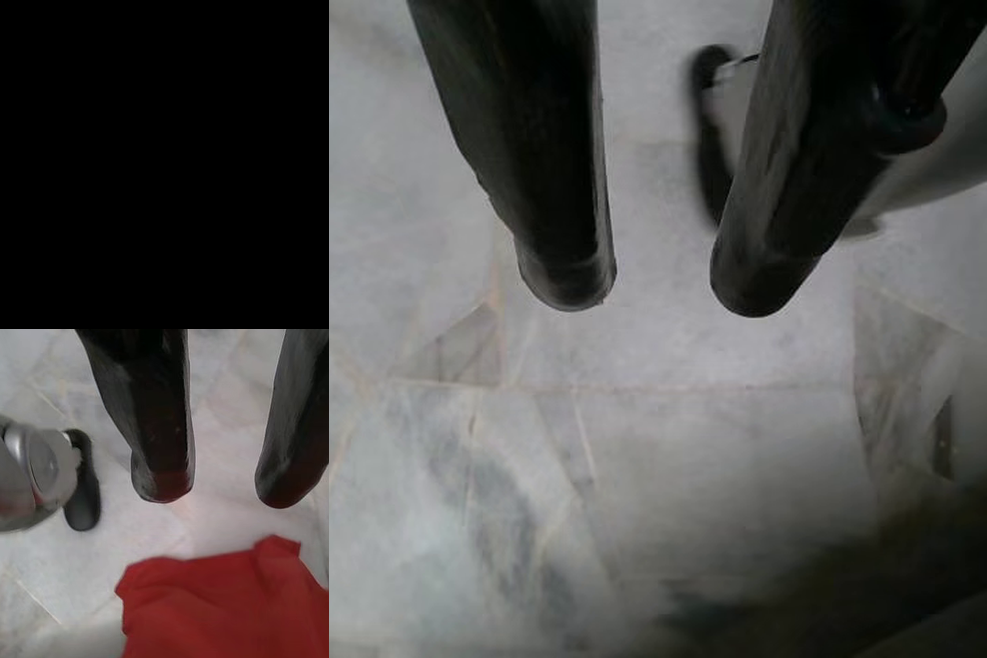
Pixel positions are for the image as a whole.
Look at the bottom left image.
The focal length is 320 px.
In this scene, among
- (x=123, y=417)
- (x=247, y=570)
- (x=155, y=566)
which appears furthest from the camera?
(x=155, y=566)

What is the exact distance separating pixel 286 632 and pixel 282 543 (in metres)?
0.35

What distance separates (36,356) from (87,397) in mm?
126

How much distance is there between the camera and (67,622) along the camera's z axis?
0.61 meters

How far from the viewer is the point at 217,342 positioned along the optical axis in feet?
2.12

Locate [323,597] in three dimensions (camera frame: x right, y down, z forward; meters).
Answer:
(0.173, 0.114, 0.327)

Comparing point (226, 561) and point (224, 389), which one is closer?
point (226, 561)

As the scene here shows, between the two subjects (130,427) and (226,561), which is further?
(226,561)

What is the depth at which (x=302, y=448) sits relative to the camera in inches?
2.61

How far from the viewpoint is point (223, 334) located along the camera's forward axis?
648 millimetres

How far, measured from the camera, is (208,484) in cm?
62.7

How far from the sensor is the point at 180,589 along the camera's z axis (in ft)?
1.41

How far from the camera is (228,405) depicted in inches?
25.06

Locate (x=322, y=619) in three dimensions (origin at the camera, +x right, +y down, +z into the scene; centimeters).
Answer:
(14.6, 11.7, 27.7)

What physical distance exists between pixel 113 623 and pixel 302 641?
43.7 cm

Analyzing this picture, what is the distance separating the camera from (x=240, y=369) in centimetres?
64.2
